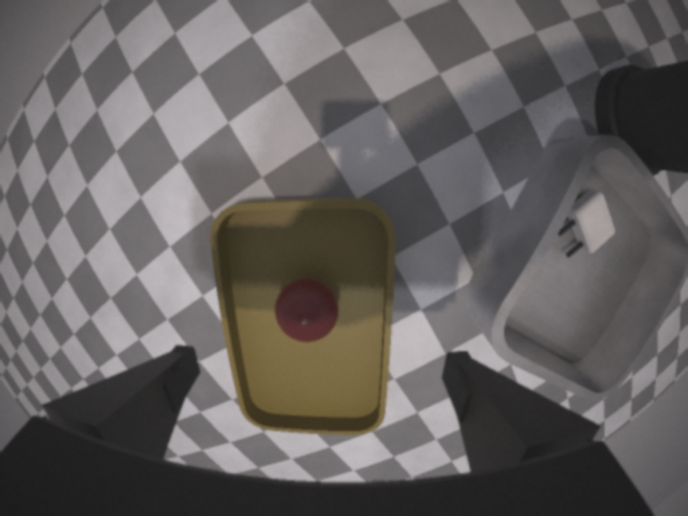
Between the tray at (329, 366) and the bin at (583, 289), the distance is 21.2 cm.
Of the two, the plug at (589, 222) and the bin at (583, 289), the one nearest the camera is the plug.
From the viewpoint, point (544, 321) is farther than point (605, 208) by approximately 4.4 cm.
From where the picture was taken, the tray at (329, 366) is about 23.1 cm away.
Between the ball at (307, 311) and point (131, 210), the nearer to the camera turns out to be the ball at (307, 311).
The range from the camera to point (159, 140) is 19.1 cm.
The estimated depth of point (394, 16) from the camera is 16.4 cm.
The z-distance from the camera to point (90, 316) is 23.5 cm.
